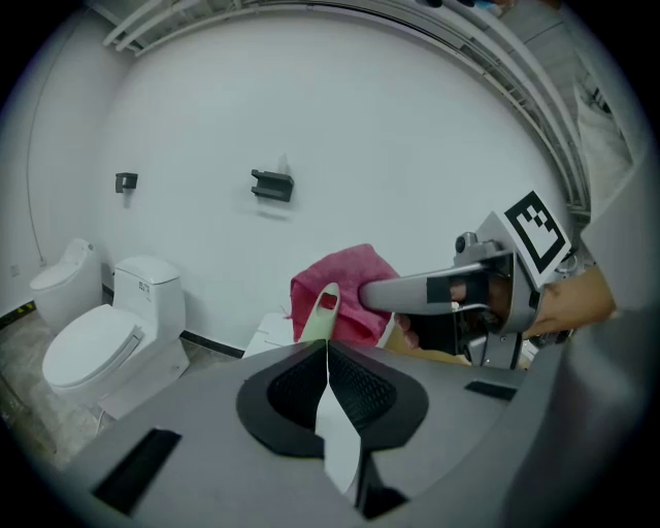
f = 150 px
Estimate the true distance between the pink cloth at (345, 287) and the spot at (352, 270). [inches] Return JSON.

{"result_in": 0.7}

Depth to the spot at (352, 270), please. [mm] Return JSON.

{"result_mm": 144}

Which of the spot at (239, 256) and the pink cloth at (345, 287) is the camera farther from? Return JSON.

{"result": "spot at (239, 256)"}

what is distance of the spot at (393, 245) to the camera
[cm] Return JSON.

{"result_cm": 69.5}

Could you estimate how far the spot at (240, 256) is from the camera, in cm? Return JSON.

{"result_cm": 67.2}

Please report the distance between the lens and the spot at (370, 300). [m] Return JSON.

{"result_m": 0.131}

